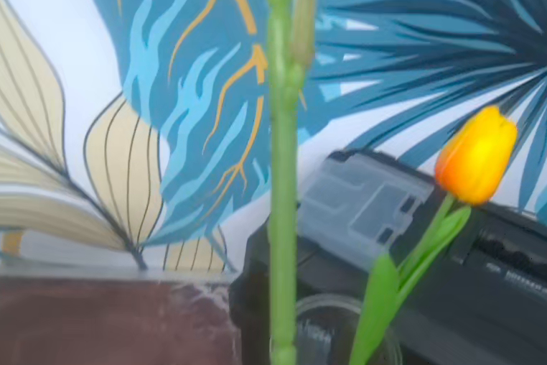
**For my lab report, what is the width of the orange tulip @ (476,157)? Reply in plain English.**
2.9 cm wide.

**What's the camera's distance to the orange tulip @ (476,157)? Reply in plain English.**
It's 23.7 cm away.

